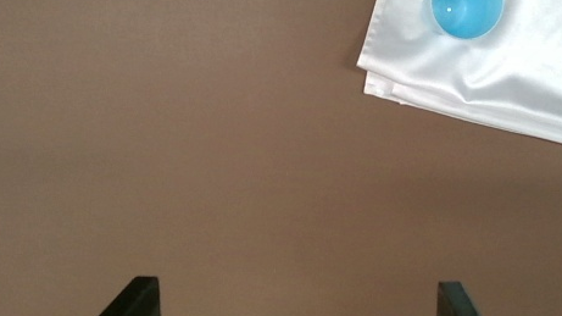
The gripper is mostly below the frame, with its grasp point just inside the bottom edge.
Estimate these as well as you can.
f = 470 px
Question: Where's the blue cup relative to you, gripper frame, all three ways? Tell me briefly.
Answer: 15.4cm right, 15.9cm up and 34.7cm forward, relative to the hand.

